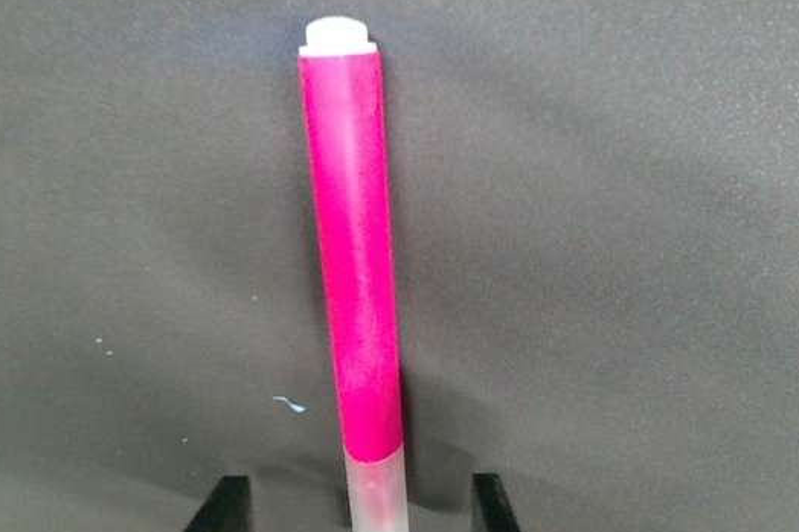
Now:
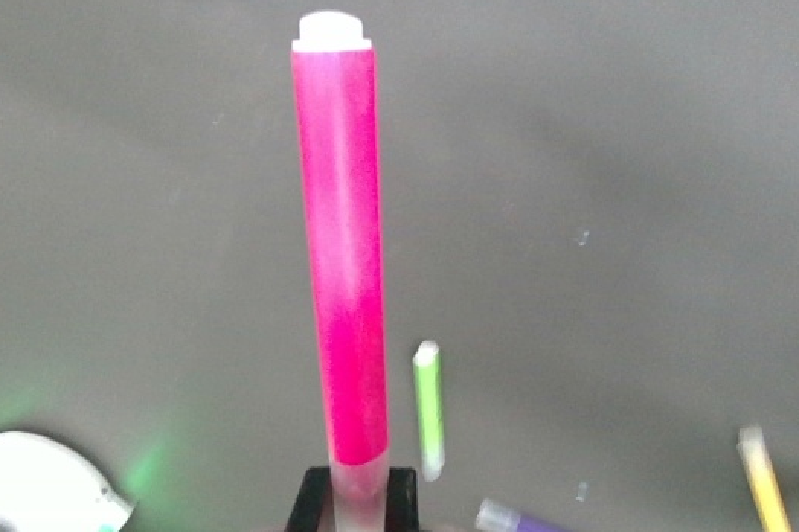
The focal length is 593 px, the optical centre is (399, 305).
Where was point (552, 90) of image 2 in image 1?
[98, 44]
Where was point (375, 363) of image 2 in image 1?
moved
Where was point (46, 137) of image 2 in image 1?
out of view
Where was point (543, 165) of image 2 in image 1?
[138, 244]
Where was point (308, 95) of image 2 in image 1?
moved
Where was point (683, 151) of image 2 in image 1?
[464, 185]
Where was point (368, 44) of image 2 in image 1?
moved
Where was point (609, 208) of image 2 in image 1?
[322, 339]
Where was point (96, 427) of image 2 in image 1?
out of view
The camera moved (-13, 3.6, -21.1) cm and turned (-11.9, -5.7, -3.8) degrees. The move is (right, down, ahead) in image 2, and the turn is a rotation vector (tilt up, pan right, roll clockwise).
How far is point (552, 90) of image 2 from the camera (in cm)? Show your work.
Match in image 1: (98, 44)
Lens distortion: small
Corrected for the turn = (98, 44) rotated by (11.9, 5.7, 3.8) degrees = (160, -124)
Shift in x = 160 - 552 = -392 px
Pixels from centre = 160 - 399 = -239 px
Depth = (focal length × move right - pixels from centre × move ahead) / shift = (593 × (-13) - (-239) × (-21.1)) / (-392) = (-7709 - 5042.9) / (-392) = -12751.9 / (-392) = 32.5 cm
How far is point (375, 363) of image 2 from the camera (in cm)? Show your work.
Match in image 1: it moved, so can't triangulate
Depth ≈ 13.4 cm
